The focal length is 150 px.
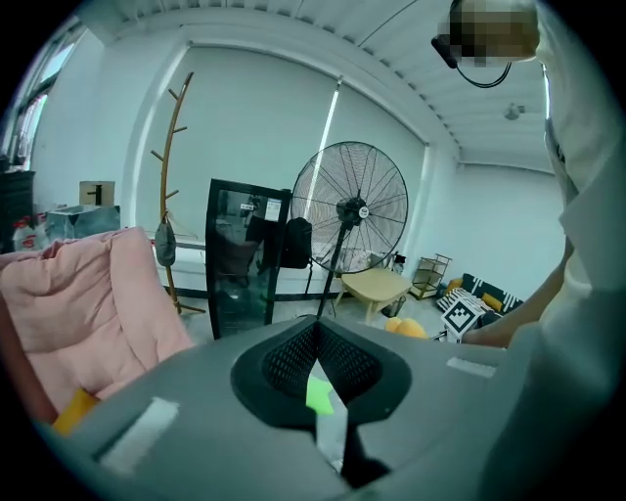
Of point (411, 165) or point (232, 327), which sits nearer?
point (232, 327)

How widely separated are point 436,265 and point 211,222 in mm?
3087

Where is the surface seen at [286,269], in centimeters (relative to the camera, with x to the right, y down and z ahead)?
(-27.1, 21.5, 138.7)

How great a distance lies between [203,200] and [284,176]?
75.9cm

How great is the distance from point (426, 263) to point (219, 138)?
10.570ft

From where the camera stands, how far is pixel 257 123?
3.413 ft

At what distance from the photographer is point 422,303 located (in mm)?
1905

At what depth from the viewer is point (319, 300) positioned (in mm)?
1614

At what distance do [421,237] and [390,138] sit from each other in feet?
4.964

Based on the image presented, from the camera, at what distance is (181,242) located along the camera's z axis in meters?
1.149

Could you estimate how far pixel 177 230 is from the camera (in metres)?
0.678

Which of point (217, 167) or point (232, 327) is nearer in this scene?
point (232, 327)

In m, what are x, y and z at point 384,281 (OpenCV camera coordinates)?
(0.744, 0.362, 1.453)

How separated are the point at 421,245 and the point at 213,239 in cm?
262.3

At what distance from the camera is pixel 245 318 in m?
0.806

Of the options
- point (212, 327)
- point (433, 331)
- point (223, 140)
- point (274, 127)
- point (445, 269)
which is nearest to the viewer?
point (212, 327)

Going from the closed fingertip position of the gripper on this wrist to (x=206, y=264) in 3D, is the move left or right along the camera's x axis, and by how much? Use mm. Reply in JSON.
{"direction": "left", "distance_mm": 535}

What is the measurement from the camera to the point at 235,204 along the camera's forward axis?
23.90 inches

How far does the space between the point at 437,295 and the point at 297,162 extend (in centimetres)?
310.6

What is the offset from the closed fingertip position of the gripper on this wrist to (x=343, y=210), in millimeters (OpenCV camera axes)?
(166, -269, 740)

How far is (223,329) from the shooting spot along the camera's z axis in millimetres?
764

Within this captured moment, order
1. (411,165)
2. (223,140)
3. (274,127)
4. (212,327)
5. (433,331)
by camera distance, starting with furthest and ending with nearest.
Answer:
(411,165) > (433,331) > (274,127) > (223,140) > (212,327)

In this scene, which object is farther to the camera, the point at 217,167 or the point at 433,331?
the point at 433,331

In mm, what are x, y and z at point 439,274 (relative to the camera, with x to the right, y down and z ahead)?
(2274, 497, 2187)

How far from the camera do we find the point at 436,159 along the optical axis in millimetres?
1715

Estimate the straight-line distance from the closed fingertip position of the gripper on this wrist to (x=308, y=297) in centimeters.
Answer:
154.4

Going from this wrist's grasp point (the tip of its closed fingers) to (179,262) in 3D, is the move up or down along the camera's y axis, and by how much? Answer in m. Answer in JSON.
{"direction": "down", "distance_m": 0.079}
